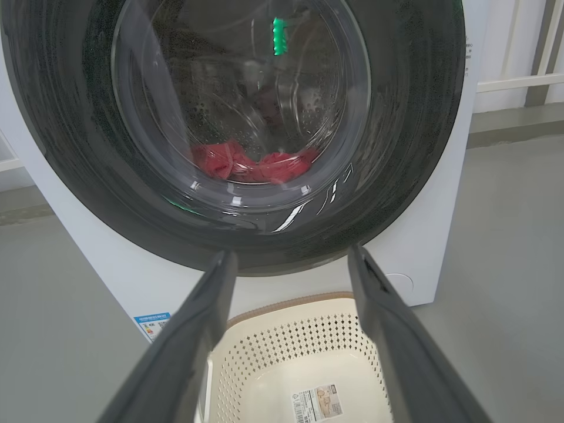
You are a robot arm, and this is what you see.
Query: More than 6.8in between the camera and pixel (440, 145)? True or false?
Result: True.
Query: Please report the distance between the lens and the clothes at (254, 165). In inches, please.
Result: 18.4in.
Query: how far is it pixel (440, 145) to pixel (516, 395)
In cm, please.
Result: 41.5cm.
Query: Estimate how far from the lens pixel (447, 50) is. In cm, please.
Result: 27.5cm.
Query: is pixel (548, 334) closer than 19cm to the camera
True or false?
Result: False.
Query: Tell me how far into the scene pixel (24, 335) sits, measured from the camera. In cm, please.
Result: 68.5cm.
